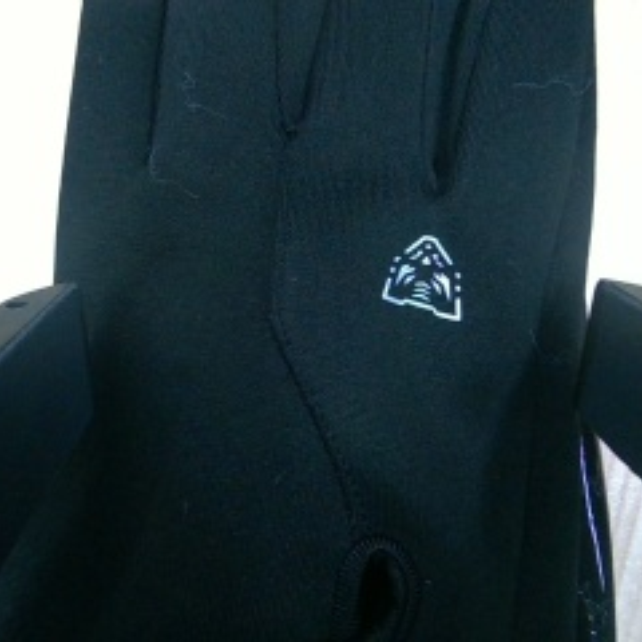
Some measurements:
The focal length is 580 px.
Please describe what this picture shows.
The picture shows a close view of a fabric glove with a printed emblem and a stitched opening, with gripper jaws visible at the left and right edges.
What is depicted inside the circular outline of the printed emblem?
The outline of the emblem is not circular; it is roughly triangular.
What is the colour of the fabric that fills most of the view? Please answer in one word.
Black
